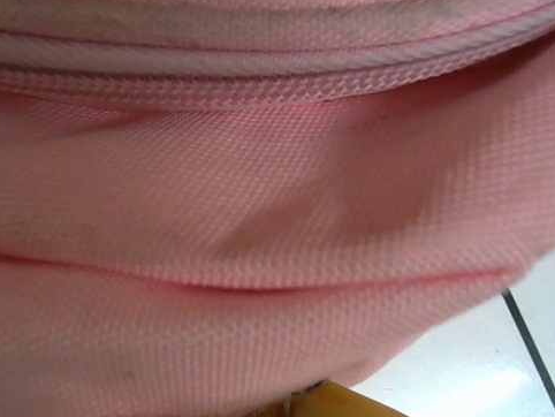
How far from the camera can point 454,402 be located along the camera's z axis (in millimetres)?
169

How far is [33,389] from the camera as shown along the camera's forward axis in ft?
0.21

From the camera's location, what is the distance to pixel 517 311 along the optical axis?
6.95 inches

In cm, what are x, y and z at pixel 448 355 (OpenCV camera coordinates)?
(6.5, 5.6, 17.1)

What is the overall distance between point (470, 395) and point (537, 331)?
0.122 feet

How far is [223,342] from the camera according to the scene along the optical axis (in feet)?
0.21

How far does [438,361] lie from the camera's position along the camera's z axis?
0.17 meters

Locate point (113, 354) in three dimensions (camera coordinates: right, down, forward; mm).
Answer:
(-23, 21, 63)

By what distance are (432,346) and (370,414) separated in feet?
0.36

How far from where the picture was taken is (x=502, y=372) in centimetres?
17.2

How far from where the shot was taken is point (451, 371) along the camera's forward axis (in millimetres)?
170

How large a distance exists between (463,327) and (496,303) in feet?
0.06

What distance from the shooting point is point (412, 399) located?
167 millimetres

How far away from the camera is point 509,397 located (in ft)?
0.56

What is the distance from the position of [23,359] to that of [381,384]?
0.14 meters

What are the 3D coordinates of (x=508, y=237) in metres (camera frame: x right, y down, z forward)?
(0.035, 0.004, 0.068)
